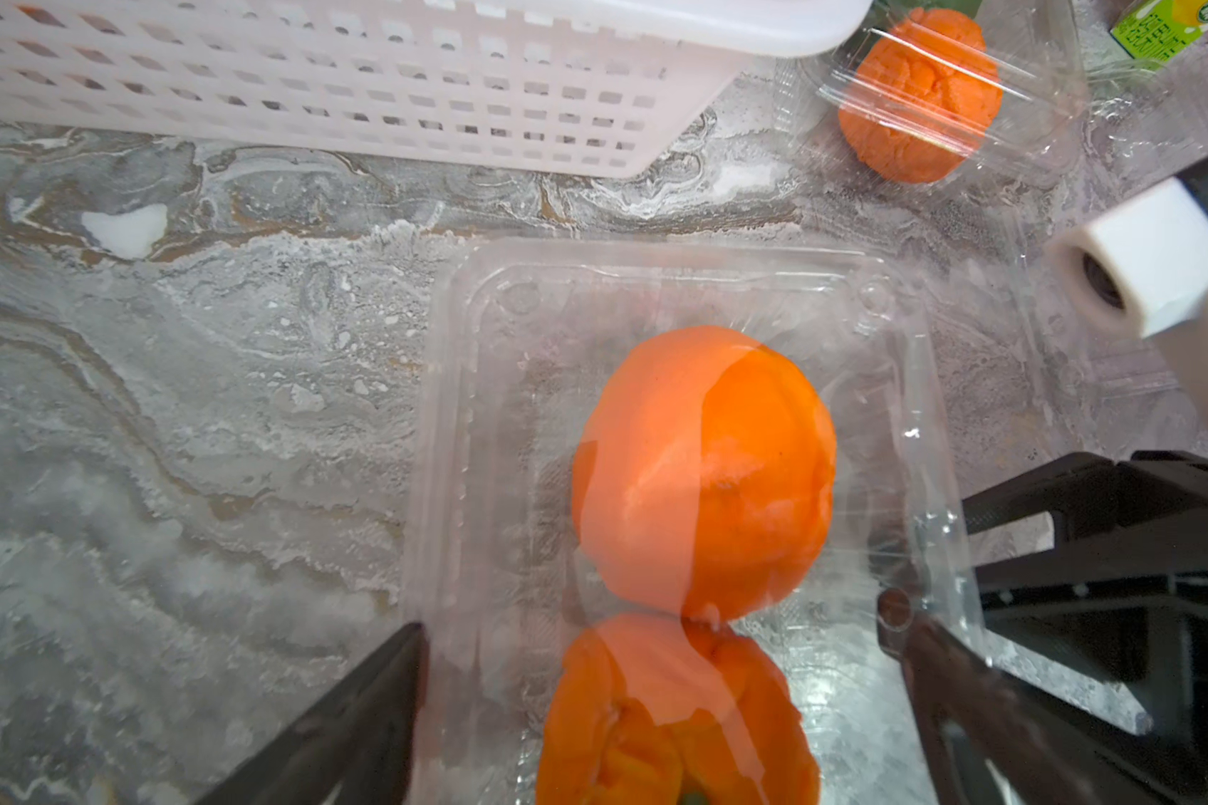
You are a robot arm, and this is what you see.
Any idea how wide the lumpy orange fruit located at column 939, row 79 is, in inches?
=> about 2.3 inches
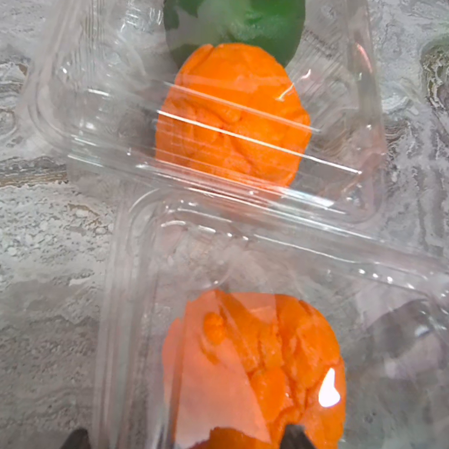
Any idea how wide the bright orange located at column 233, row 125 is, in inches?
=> about 2.6 inches
